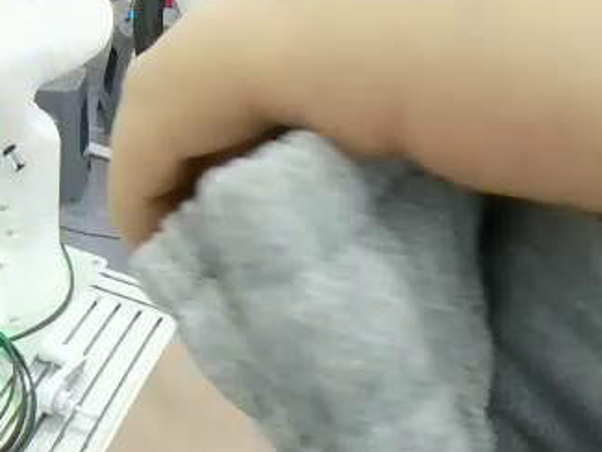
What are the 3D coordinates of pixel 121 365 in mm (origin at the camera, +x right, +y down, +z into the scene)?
(-217, 164, 771)

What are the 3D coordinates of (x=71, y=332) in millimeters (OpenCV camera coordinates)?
(-286, 128, 793)

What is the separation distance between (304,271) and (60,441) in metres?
0.674

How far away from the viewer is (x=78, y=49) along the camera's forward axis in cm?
68.3

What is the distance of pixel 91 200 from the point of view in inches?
94.62

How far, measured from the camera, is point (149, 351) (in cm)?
80.3

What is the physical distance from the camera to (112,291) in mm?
878

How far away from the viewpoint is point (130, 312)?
0.851m

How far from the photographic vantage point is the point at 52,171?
731 millimetres

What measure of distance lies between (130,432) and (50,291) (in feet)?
1.116

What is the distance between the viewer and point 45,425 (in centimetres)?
67.2

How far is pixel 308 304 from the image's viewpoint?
0.076m

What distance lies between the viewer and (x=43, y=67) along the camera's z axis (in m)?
0.646

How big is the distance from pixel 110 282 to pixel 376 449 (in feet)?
2.813

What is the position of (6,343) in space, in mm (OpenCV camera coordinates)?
(-344, 131, 719)
